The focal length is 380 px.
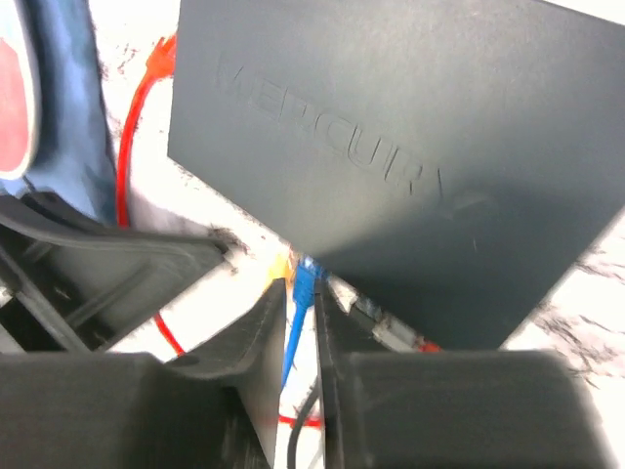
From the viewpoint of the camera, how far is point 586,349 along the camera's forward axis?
125 millimetres

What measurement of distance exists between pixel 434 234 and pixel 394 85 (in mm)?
45

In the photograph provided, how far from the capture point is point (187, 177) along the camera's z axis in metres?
0.215

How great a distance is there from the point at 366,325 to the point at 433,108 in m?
0.087

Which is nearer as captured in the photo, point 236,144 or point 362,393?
point 362,393

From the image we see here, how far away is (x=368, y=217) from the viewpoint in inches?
4.95

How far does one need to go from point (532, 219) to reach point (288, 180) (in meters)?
0.080

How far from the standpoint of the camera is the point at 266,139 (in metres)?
0.140

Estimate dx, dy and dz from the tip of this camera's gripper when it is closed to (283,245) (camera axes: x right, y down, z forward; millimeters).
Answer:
(-9, -15, 41)

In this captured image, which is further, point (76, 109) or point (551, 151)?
point (76, 109)

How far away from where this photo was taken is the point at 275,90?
13.0cm

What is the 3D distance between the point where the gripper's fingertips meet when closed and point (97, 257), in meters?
0.113

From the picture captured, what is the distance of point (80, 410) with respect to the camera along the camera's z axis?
0.031 meters

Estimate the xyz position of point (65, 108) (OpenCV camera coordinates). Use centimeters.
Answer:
(-15.7, -8.0, 23.9)

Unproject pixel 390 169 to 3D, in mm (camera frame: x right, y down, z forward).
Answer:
(23, -20, 116)

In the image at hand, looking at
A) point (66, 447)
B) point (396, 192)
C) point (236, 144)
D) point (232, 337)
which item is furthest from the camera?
point (236, 144)

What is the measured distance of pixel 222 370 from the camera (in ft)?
0.210

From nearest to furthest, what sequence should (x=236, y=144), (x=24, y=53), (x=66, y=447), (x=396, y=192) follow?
(x=66, y=447) < (x=396, y=192) < (x=236, y=144) < (x=24, y=53)

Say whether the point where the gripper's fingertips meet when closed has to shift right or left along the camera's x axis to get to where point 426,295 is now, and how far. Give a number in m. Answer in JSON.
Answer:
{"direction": "right", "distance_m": 0.042}

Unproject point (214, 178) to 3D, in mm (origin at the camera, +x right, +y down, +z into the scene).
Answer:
(-43, -25, 163)

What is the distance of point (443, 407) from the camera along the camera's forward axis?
0.031 m

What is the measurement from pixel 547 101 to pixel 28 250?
223 millimetres

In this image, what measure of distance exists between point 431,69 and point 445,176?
2.8cm

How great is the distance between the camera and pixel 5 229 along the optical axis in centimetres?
18.8

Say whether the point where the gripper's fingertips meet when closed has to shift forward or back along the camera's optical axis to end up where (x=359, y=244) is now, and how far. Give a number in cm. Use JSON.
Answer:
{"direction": "back", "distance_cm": 1.8}

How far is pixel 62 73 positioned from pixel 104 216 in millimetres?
90

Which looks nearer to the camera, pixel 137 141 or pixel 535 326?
pixel 535 326
